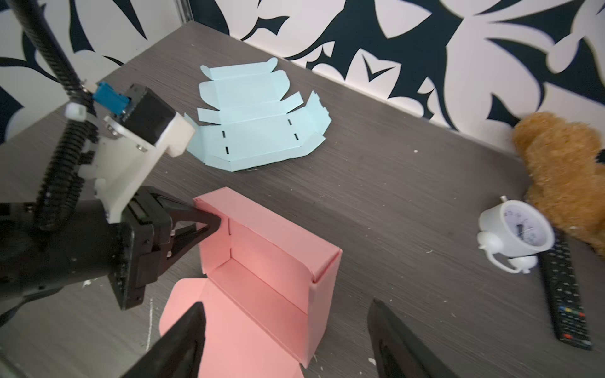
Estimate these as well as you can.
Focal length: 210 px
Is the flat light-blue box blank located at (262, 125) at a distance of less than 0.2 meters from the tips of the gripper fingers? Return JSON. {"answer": false}
